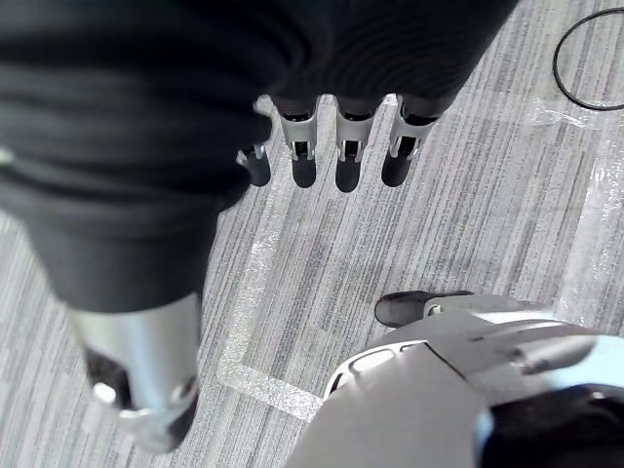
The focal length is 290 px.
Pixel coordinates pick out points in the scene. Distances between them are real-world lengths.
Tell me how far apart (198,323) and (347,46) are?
0.244ft

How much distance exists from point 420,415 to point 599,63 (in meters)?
0.70

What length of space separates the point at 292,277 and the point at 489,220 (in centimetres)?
38.3

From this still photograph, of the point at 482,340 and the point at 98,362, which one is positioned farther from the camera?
the point at 482,340

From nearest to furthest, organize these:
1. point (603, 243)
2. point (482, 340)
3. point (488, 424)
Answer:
point (488, 424) < point (482, 340) < point (603, 243)

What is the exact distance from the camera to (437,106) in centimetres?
11.2

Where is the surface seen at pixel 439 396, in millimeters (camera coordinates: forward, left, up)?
(132, -60, -68)

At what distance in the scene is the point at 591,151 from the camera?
0.50m

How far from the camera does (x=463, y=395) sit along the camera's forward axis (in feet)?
0.42

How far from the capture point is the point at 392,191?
1.878 ft

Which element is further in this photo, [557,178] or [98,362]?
[557,178]

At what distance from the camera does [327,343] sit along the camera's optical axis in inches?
22.78

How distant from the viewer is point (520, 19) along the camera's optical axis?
0.55m

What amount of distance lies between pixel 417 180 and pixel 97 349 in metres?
0.58

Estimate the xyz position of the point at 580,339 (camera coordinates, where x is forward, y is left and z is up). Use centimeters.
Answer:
(15.0, -14.1, -4.9)

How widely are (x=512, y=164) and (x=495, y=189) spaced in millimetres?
54

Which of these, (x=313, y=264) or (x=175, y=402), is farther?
(x=313, y=264)

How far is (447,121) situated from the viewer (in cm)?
56.4

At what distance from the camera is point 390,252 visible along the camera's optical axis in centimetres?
55.8

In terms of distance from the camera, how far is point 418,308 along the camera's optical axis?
480mm

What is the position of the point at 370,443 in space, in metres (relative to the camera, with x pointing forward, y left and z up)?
(0.124, -0.028, -0.084)

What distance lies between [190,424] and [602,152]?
71.4cm

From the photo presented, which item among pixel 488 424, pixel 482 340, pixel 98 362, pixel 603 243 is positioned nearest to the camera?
pixel 98 362
